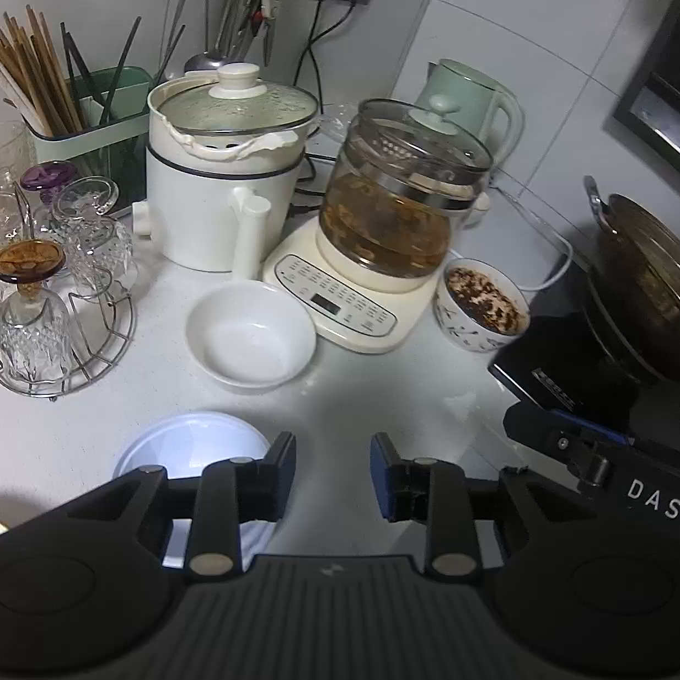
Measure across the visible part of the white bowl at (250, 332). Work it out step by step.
Physical size ≈ 10.5 cm
Edge pixels: (251, 280), (251, 389)
Size in the image = 389 - 280 = 109 px
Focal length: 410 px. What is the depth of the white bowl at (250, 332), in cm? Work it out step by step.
Distance = focal length · physical size / size in the image = 410 · 10.5 / 109 = 39.5 cm
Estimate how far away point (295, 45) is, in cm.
57.5
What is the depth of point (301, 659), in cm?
4.1
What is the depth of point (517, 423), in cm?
17.8
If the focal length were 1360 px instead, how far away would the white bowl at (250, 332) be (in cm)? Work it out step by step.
Distance = focal length · physical size / size in the image = 1360 · 10.5 / 109 = 131.0 cm
